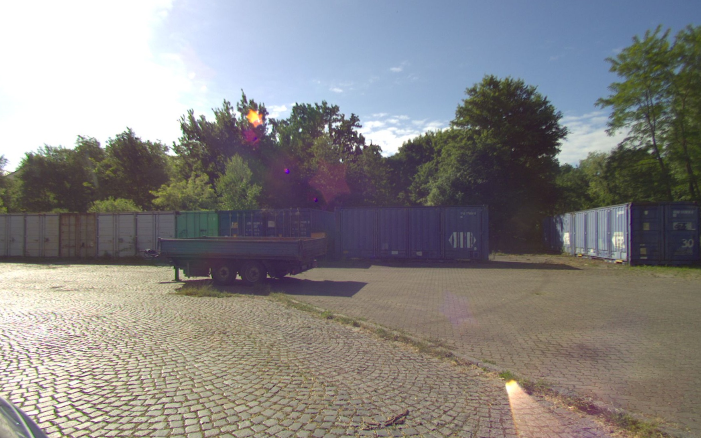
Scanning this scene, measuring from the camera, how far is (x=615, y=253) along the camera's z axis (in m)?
18.2

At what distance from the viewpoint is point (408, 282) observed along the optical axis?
11893 mm

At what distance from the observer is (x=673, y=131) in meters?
31.0

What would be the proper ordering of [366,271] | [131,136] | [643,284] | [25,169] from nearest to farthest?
[643,284] → [366,271] → [131,136] → [25,169]

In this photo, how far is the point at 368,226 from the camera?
19155 millimetres

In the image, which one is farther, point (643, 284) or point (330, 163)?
point (330, 163)

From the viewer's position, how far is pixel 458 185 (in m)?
31.7

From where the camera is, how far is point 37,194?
45950 mm

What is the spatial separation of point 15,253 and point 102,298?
18865 mm

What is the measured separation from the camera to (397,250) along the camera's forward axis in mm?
18853

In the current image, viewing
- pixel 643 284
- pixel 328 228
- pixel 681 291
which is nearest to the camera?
pixel 681 291

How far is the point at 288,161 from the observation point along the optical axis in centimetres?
4369

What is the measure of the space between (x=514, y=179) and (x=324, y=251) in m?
25.9

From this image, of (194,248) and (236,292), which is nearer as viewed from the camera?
(236,292)

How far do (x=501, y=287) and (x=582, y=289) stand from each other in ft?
6.08

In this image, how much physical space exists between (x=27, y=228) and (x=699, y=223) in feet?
108

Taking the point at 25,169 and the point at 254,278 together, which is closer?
the point at 254,278

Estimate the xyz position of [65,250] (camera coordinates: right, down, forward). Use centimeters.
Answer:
(-1586, 171, 2195)

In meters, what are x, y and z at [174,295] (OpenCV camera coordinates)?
(-4.39, 1.87, 9.89)

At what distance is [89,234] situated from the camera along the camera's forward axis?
71.1 ft

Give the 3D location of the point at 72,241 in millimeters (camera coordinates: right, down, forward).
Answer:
(-15395, 1191, 21889)

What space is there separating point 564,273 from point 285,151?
1373 inches

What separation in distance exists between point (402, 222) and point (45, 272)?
15.1 metres
